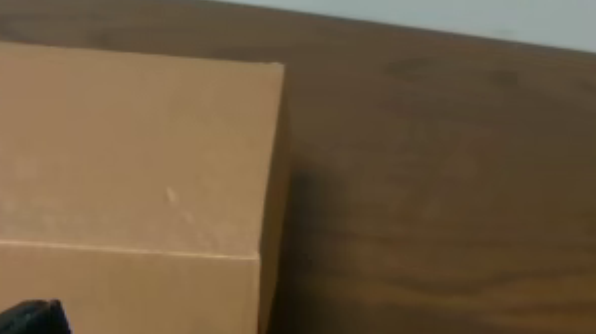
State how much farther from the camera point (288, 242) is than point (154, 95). Taking point (154, 95) as the reference, point (288, 242) is farther away by 84mm.
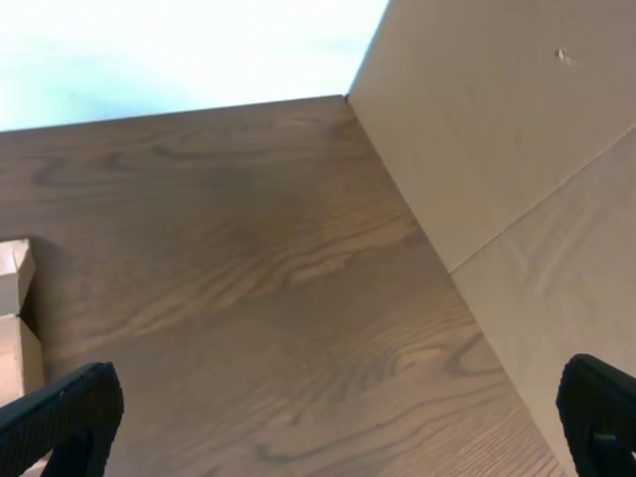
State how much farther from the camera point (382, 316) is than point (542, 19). Taking point (542, 19) as the reference, point (382, 316) is farther away by 178mm.
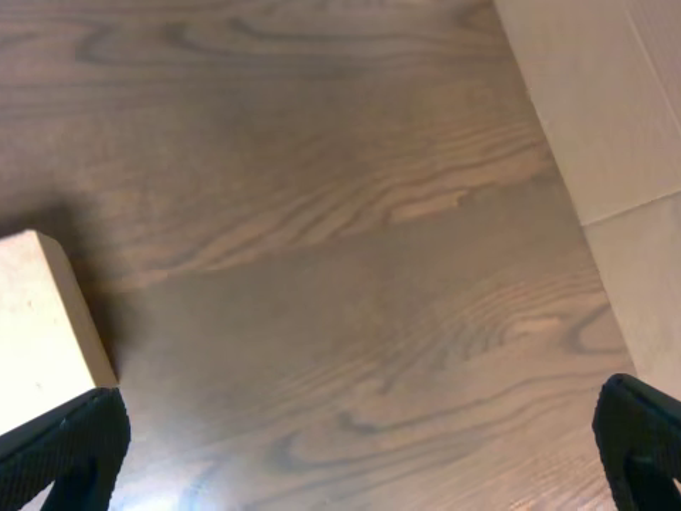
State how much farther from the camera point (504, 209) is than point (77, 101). Taking point (77, 101) as the reference, point (504, 209) is farther away by 125mm.
